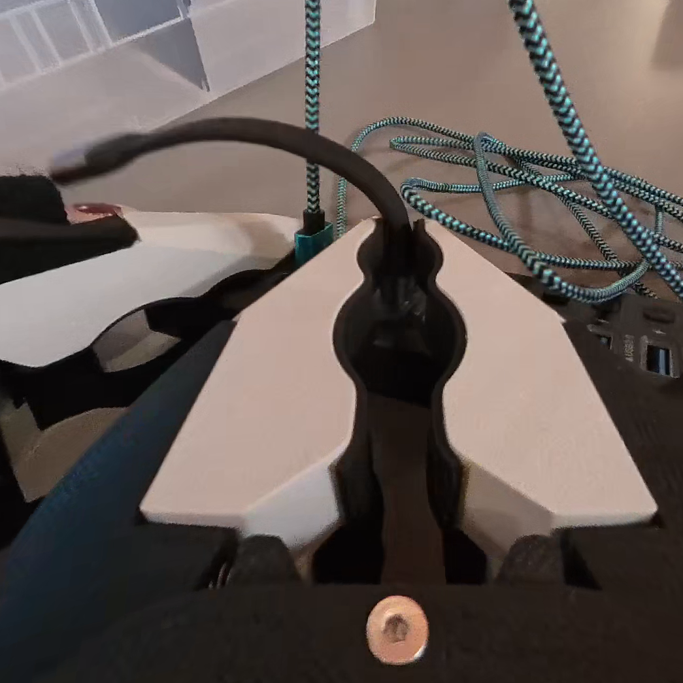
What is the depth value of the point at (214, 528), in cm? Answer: about 7.0 centimetres
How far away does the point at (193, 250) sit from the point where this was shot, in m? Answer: about 0.147 metres
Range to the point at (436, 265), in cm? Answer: about 11.0 centimetres
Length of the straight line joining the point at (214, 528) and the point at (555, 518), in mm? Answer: about 41 millimetres
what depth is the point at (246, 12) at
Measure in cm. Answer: about 26.7 centimetres
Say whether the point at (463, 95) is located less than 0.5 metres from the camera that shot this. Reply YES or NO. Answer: YES
